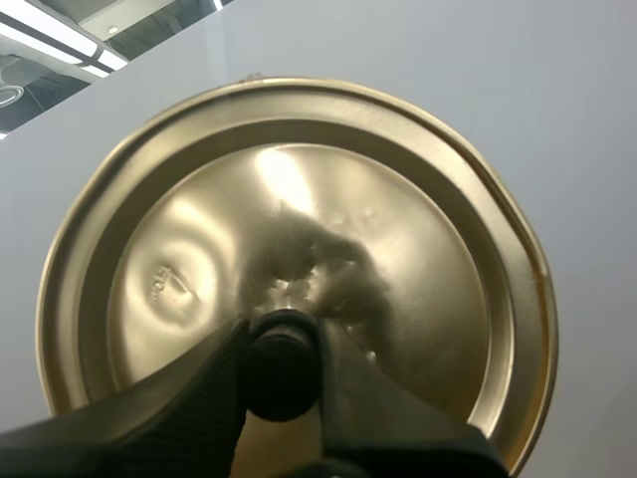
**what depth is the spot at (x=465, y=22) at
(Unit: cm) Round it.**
40 centimeters.

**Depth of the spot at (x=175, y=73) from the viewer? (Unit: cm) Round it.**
42 centimeters.

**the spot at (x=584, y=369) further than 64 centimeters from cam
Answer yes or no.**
No.

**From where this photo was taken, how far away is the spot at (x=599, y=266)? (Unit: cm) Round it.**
38 centimeters.

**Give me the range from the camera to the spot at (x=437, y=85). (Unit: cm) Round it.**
40 centimeters.

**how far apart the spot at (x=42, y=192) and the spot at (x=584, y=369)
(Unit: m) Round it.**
0.63 meters.

